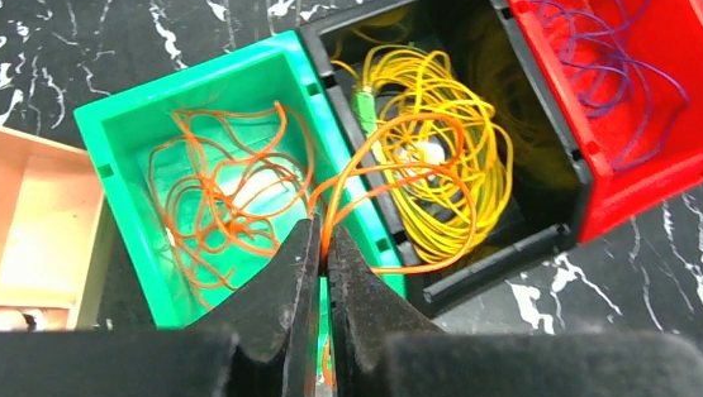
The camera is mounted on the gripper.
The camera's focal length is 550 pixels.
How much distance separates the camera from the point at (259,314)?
It's roughly 3.3 inches from the lens.
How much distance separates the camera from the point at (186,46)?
It's roughly 13.9 inches from the lens.
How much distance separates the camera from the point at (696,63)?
It's roughly 13.6 inches from the lens.
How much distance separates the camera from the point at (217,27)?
It's roughly 14.1 inches from the lens.
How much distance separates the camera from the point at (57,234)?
It's roughly 12.8 inches from the lens.
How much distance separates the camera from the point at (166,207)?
It's roughly 13.0 inches from the lens.
